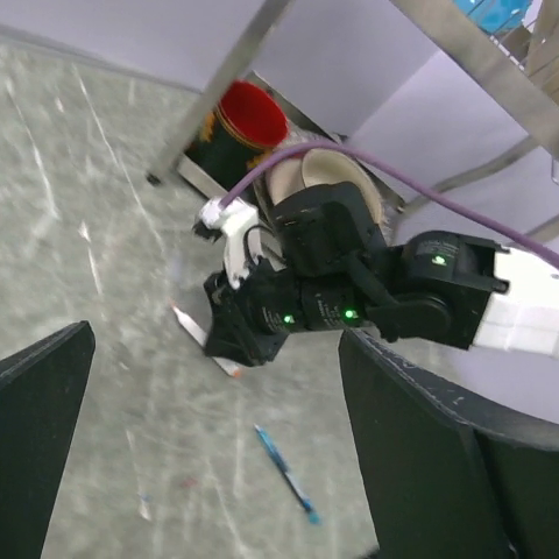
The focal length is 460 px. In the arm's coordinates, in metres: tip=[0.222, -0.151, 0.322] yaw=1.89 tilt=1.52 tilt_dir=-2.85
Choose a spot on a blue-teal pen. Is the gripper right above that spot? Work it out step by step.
Blue-teal pen: at (264, 437)
Spot straight below the gripper: (20, 495)
Offset right in the picture ≈ 0.238 m
Offset up in the picture ≈ 0.088 m
Picture right, in the arm's axes = (cos(yaw), sin(yaw)) = (cos(1.89), sin(1.89)) = (-0.314, 0.949)
Picture up, in the arm's axes = (-sin(yaw), cos(yaw)) = (-0.949, -0.314)
Move = offset right × picture right + offset up × picture up = 0.238 × (-0.314, 0.949) + 0.088 × (-0.949, -0.314) = (-0.158, 0.198) m
Goal = tip + move = (0.222, -0.151) + (-0.158, 0.198) = (0.064, 0.047) m
Length of the move = √((-0.158)² + 0.198²) = 0.253 m
Lined up (within 0.02 m)? 0.253 ≥ 0.02, so no
